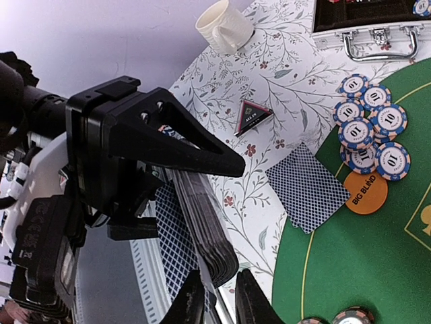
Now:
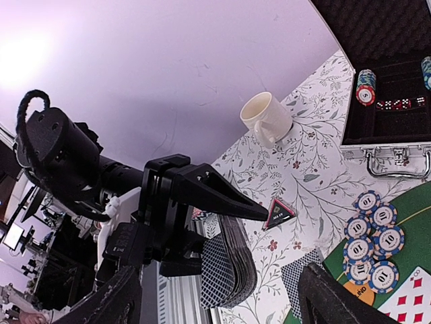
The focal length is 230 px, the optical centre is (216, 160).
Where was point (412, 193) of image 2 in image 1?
[402, 74]
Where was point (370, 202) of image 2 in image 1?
[356, 84]
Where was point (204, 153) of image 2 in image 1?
[160, 80]
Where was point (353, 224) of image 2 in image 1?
[342, 109]
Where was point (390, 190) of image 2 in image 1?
[377, 72]
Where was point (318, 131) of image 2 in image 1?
[284, 31]
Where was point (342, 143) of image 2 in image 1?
[313, 31]
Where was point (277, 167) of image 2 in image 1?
[243, 71]
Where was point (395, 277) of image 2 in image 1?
[406, 160]
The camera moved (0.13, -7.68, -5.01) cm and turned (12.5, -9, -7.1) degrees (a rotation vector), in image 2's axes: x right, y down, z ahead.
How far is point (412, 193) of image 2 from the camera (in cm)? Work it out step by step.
In image 1: (402, 74)
Lens distortion: too large to triangulate
Estimated depth ≈ 22.7 cm
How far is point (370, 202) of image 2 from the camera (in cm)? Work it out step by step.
In image 1: (356, 84)
Lens distortion: too large to triangulate
Estimated depth ≈ 26.9 cm
